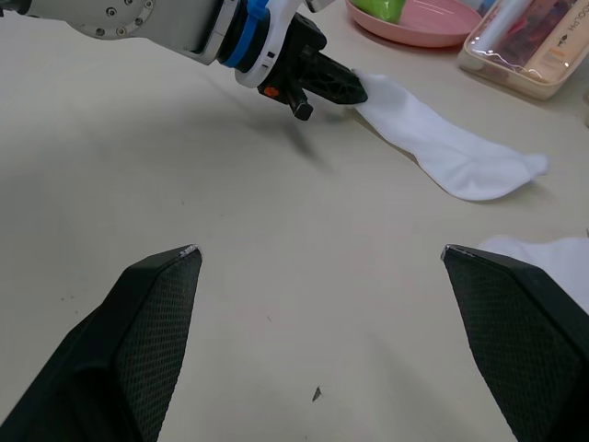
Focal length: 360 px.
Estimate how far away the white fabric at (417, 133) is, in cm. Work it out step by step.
True size ~ 15.5 cm
Opposite edges: (360, 105), (519, 185)
Apparent size = sqrt((519 - 360)**2 + (185 - 105)**2) = 178 px
Distance = focal length * true size / apparent size = 360 * 15.5 / 178 = 31.3 cm
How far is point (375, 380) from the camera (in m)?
0.18
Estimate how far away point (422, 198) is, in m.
0.28
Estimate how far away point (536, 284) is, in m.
0.07
